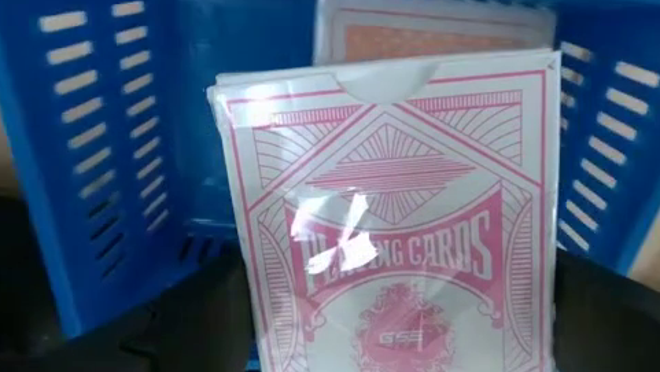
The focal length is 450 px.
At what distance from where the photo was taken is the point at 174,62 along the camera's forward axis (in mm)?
150

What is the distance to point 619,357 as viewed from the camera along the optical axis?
0.070m

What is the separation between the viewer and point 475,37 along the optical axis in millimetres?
106

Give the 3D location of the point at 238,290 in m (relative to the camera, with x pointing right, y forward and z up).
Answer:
(-0.018, 0.088, -0.020)

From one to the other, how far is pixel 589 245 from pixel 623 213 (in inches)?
0.66

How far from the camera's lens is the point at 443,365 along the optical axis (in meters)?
0.098

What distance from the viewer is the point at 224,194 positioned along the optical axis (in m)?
0.172

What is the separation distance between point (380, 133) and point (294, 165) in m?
0.018

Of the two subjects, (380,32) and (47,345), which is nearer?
(380,32)

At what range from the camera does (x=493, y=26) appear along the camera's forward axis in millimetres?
105

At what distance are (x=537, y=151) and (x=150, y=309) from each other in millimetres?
75

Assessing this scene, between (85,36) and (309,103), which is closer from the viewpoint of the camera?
(309,103)

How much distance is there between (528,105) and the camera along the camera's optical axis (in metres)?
0.082

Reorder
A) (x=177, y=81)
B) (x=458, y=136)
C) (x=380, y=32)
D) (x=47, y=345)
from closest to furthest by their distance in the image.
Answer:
(x=458, y=136), (x=380, y=32), (x=177, y=81), (x=47, y=345)

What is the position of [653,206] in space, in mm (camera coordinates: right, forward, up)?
(80, 104, -5)

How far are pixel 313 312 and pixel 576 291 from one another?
0.176 ft

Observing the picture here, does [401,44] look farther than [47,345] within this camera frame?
No

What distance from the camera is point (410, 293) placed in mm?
94

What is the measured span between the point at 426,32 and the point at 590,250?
0.079 metres

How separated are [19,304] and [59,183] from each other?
83 mm

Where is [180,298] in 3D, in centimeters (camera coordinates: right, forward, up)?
(-2.5, 7.7, -1.9)

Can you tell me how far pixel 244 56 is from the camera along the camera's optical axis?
150 millimetres

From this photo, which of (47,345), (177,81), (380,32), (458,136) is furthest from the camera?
(47,345)
